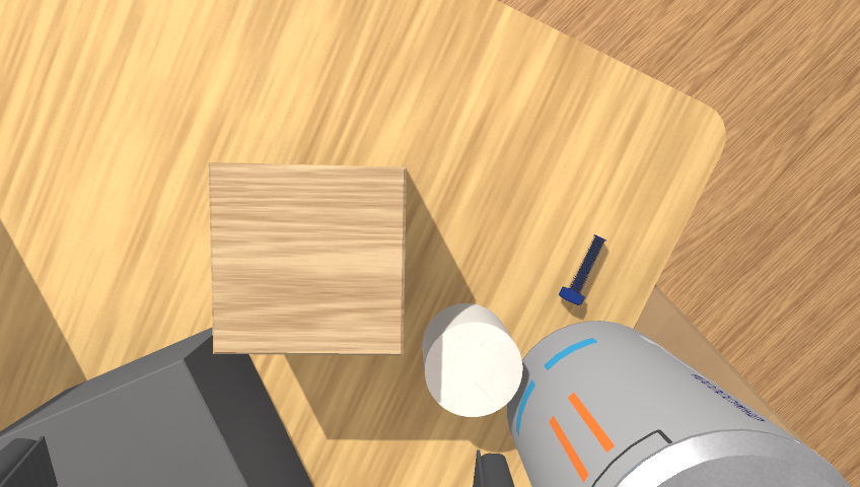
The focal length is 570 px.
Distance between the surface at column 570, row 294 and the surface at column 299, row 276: 0.112 m
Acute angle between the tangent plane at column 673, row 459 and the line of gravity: 45°
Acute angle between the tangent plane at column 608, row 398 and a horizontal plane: 90°
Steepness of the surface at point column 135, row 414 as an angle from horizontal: 0°
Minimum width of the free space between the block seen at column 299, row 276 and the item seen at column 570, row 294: 0.064 m
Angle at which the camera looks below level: 82°
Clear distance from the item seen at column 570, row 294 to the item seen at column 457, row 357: 0.026 m
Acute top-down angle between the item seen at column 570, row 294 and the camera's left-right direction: 65°
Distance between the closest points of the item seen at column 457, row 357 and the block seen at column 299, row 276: 0.012 m
